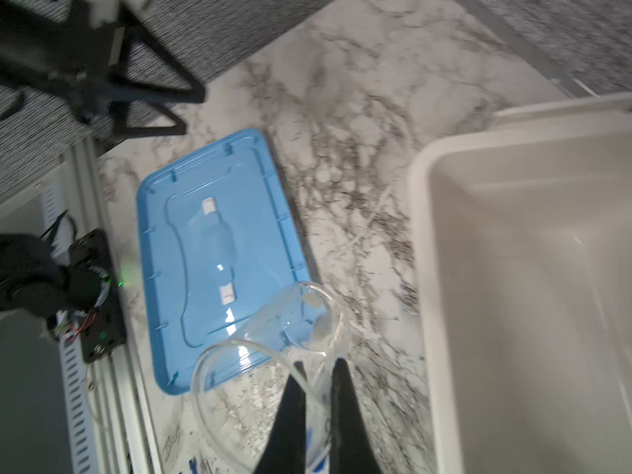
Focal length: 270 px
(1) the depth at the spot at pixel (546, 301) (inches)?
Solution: 12.0 inches.
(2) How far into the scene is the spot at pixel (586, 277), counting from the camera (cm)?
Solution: 30.4 centimetres.
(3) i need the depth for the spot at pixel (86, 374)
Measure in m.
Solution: 0.399 metres.
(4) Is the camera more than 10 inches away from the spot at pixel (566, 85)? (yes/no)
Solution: Yes.
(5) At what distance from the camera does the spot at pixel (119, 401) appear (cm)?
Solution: 38.1 centimetres.
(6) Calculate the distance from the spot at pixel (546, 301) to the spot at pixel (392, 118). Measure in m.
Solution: 0.296 metres.
